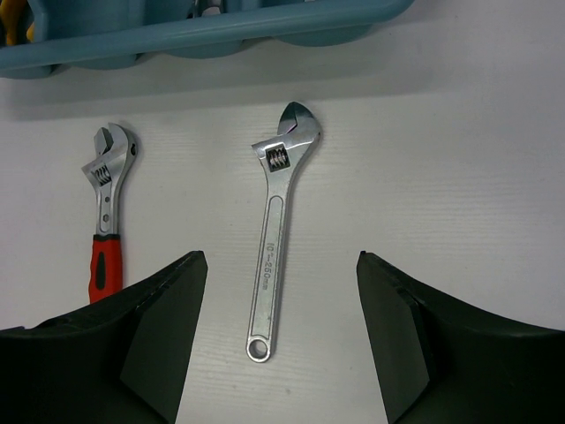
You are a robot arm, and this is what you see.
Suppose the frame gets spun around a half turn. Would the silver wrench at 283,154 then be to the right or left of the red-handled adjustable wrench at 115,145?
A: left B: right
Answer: A: left
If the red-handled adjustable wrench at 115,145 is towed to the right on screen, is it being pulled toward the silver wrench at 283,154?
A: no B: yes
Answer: B: yes
